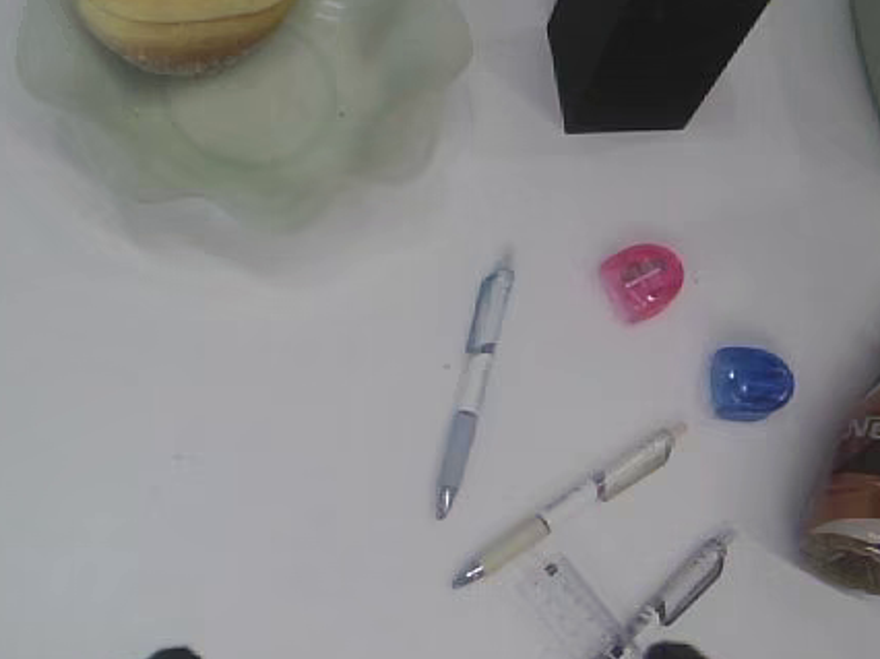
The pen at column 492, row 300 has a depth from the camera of 0.523 meters.
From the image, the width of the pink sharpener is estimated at 0.039 meters.
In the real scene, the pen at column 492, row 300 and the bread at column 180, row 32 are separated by 0.199 meters, point to point.
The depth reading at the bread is 0.492 meters.
